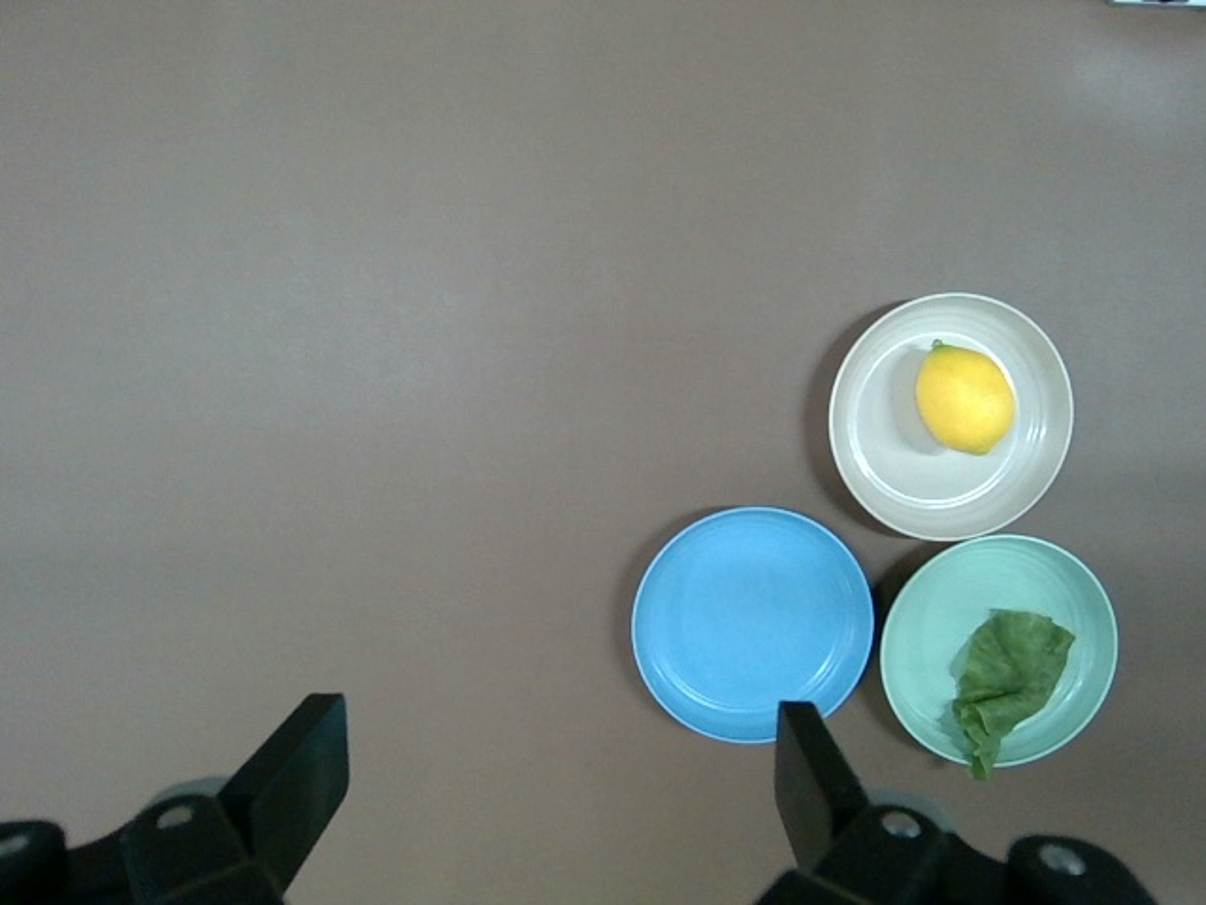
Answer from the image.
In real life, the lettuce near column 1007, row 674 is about 116 millimeters long.
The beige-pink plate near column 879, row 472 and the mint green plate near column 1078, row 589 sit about 196 millimeters from each other.
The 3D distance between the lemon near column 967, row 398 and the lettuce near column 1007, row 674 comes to 241 millimeters.
